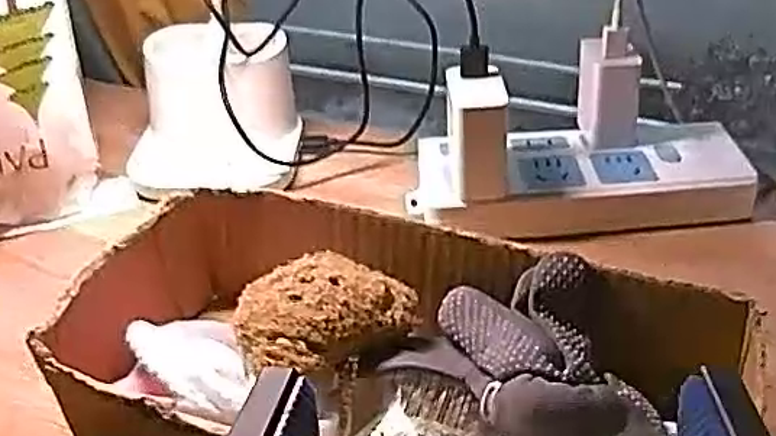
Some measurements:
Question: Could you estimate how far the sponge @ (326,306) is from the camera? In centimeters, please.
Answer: 33.3 centimeters

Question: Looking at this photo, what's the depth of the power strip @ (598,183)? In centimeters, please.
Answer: 48.8 centimeters

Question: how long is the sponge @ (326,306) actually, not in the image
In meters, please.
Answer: 0.073 meters

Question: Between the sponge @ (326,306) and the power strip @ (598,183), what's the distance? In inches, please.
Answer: 7.9 inches

